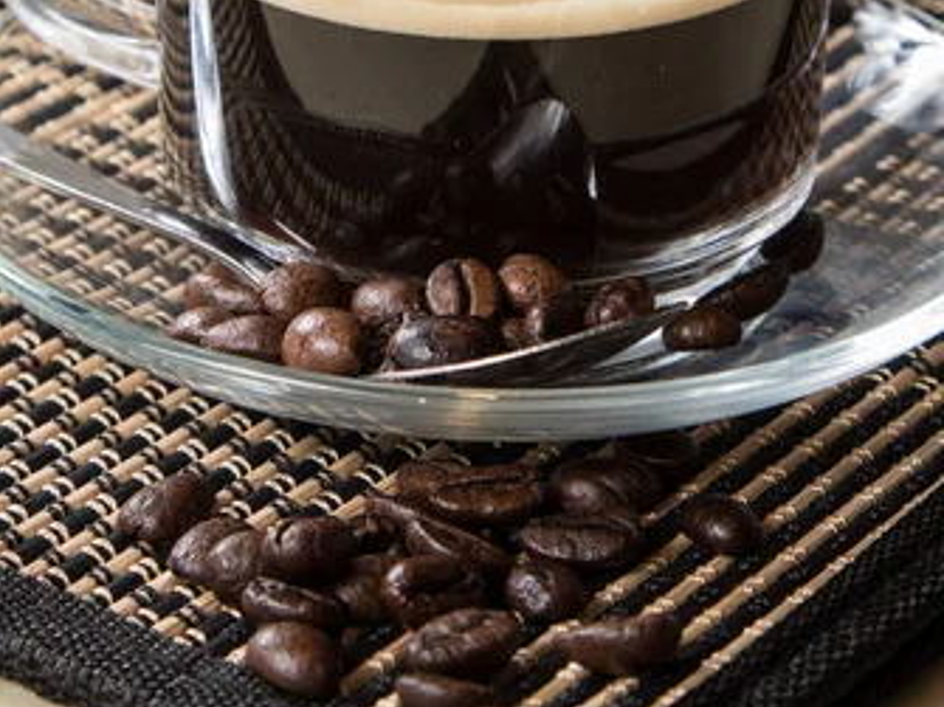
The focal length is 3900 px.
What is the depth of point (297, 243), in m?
0.428
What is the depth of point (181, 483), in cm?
40.1
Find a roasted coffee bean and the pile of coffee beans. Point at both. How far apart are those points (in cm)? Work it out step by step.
Roasted coffee bean: at (621, 643), depth ≈ 37.4 cm
Pile of coffee beans: at (452, 576), depth ≈ 38.4 cm
Offset in the image plane ≈ 1.7 cm
Depth offset = 38.4 − 37.4 = 1.0 cm
Straight-line distance = √(offset in the image plane² + depth offset²) = √(1.7² + 1.0²) = 2.0 cm
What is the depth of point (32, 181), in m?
0.448
